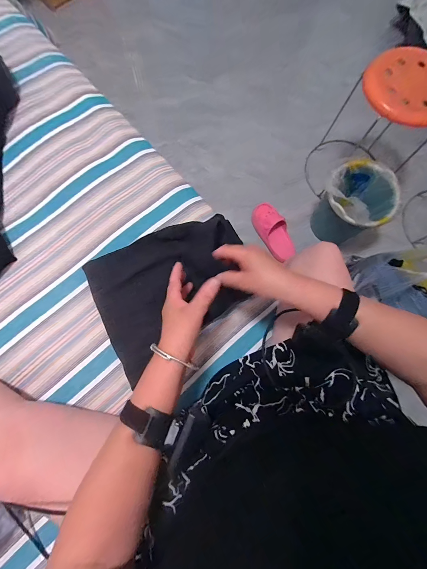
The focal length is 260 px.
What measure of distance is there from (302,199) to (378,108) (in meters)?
0.39

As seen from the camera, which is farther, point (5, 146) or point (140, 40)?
point (140, 40)

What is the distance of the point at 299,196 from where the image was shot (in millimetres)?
1148

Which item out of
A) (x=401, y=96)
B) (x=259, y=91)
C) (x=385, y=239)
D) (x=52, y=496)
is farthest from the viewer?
(x=259, y=91)

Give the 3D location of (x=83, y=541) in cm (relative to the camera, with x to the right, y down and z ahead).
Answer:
(-11.6, 23.1, 23.3)

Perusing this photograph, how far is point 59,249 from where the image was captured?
1.828 ft

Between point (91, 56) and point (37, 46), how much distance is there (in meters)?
1.25

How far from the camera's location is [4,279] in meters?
0.53

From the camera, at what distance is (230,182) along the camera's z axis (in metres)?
1.32

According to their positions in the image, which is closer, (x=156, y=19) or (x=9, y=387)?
(x=9, y=387)

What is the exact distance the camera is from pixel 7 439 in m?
0.38

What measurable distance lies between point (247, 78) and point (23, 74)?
0.98 meters

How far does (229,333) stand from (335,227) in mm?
824

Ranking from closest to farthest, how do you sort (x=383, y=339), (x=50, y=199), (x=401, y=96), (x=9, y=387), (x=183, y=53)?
(x=383, y=339) → (x=9, y=387) → (x=50, y=199) → (x=401, y=96) → (x=183, y=53)

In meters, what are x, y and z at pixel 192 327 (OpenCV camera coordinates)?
(-0.027, 0.055, 0.338)

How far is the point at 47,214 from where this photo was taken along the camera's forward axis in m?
0.57

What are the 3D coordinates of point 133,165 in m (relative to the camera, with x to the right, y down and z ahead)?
(-0.188, -0.277, 0.608)

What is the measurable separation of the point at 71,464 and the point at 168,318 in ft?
0.93

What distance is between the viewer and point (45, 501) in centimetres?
36.5

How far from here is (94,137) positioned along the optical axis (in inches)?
24.07

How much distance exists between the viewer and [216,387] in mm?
457

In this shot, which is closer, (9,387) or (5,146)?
(9,387)

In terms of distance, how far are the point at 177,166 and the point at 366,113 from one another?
883 millimetres
